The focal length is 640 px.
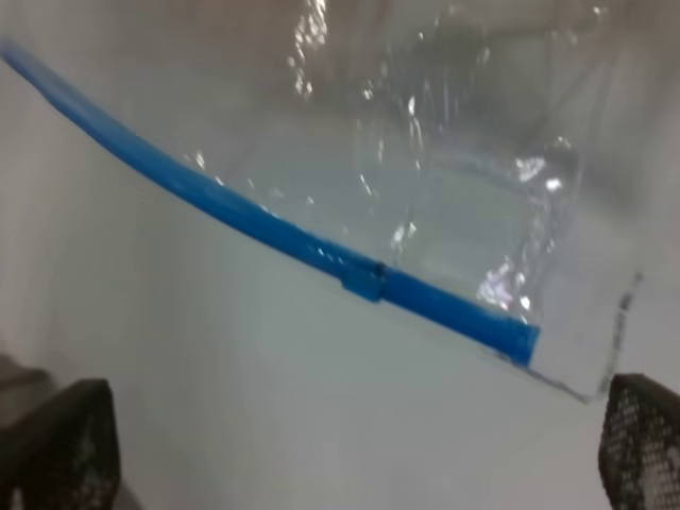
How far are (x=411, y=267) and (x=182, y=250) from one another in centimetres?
16.7

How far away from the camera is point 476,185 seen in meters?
0.22

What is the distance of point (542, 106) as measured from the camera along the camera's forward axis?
0.20m

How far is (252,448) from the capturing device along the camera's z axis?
0.980ft

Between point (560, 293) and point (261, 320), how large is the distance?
15.0cm

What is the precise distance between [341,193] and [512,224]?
0.08m

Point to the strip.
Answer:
(266, 228)

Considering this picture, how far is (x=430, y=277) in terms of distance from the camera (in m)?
0.23

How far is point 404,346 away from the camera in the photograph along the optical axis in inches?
9.26

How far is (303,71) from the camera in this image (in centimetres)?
28.9

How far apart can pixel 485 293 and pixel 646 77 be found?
79 millimetres

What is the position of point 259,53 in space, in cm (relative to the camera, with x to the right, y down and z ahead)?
(-3.8, -10.0, 31.3)

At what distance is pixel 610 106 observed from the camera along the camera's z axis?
0.18m

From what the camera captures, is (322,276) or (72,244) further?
(72,244)

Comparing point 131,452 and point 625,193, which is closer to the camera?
point 625,193

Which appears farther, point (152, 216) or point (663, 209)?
point (152, 216)

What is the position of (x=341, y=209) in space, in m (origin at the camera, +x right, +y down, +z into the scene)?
(0.002, -0.020, 0.265)

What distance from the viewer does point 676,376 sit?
167 millimetres
